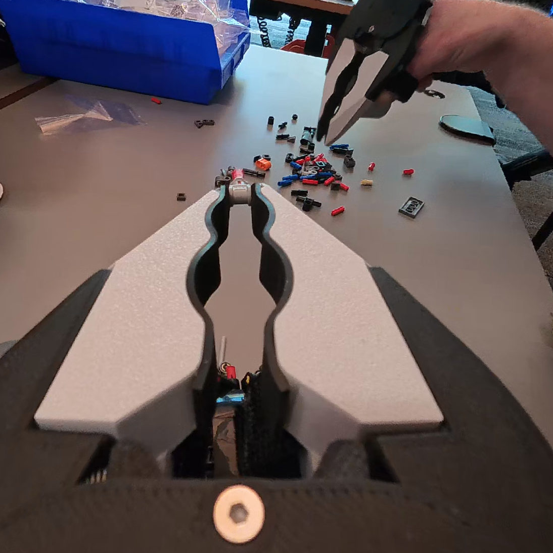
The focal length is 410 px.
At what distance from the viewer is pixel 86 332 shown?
0.253 feet

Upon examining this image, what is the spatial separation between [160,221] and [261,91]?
0.331 m

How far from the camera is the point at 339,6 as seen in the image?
4.829 ft

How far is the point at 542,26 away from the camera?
13.81 inches

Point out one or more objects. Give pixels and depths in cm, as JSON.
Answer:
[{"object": "blue bin", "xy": [119, 51], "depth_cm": 46.6}]

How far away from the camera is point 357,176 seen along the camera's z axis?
0.443m

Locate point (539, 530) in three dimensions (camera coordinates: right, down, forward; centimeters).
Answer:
(3.2, 3.1, 5.8)

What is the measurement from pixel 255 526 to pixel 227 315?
231 mm

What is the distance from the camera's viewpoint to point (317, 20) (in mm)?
1578

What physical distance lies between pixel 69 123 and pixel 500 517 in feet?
1.633

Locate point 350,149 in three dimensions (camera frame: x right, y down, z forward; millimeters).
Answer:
(83, -150, 468)

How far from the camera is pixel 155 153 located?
41.2 centimetres

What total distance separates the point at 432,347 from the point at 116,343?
59 millimetres

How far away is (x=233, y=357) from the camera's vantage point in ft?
0.855

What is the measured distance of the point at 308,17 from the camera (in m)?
1.583
